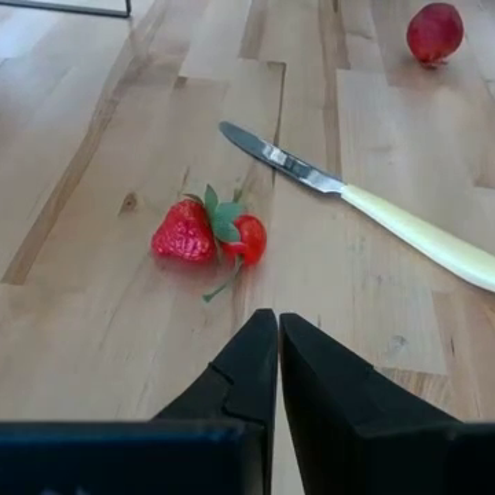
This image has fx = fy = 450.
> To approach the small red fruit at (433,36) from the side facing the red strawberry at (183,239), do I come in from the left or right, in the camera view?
left
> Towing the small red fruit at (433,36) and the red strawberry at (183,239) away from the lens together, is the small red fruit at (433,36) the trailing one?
no
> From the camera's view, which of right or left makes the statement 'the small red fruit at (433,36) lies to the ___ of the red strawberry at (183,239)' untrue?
left
